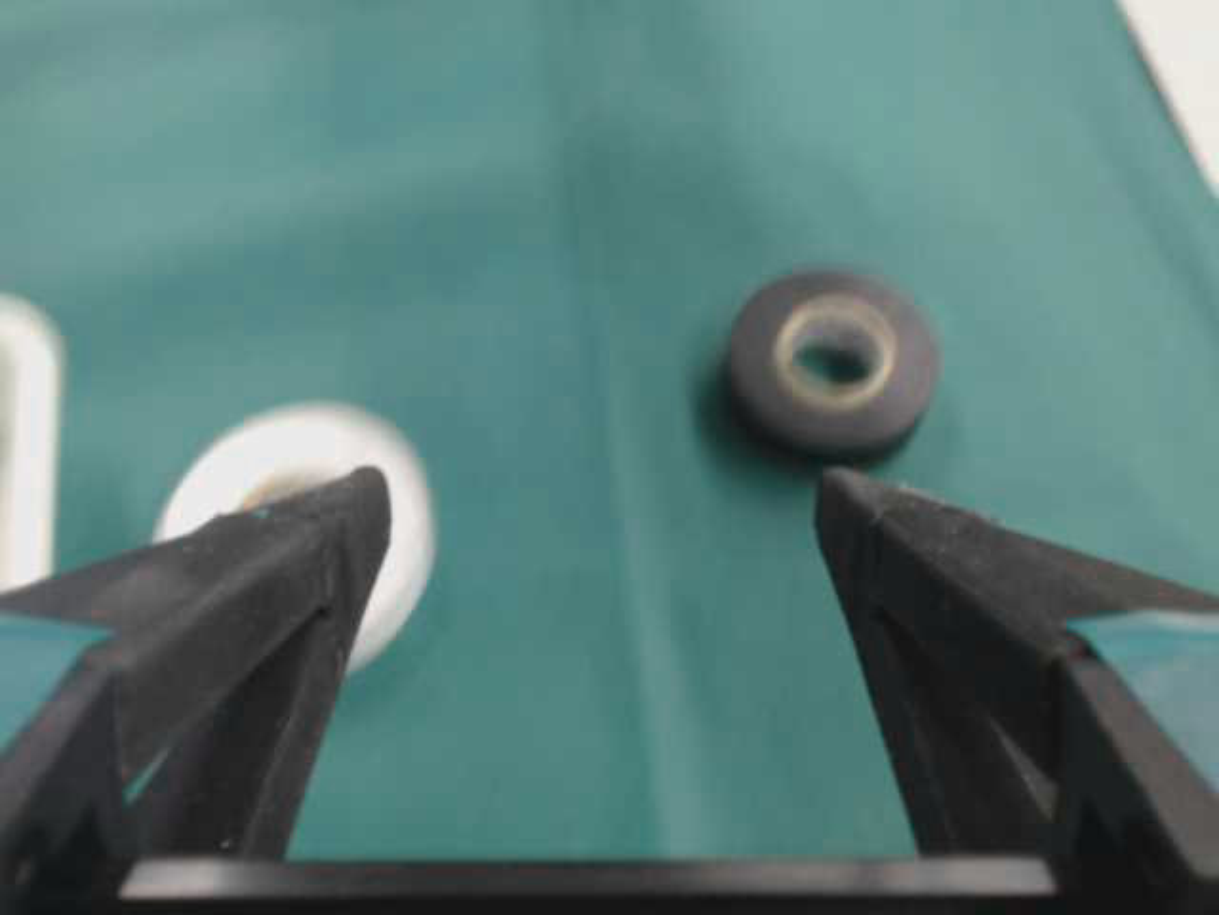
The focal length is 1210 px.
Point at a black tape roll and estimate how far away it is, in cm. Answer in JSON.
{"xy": [835, 357], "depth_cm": 39.4}
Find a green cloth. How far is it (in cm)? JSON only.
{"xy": [488, 223], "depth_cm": 43.3}
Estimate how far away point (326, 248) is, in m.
0.428
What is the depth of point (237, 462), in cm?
36.4
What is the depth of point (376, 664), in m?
0.350
